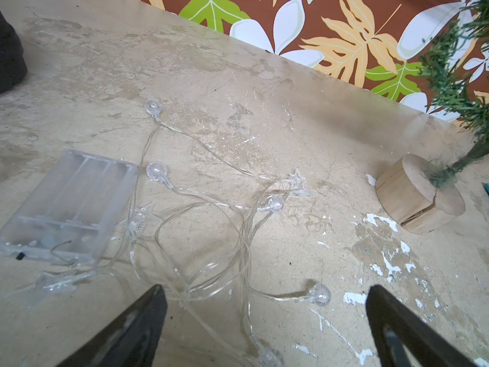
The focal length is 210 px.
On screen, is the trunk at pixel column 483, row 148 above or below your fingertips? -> Above
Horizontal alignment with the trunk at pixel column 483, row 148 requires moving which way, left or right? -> Right
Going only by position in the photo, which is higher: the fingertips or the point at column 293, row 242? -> The point at column 293, row 242
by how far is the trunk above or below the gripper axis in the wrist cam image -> 1.8 centimetres up
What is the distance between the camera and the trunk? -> 21.9 centimetres
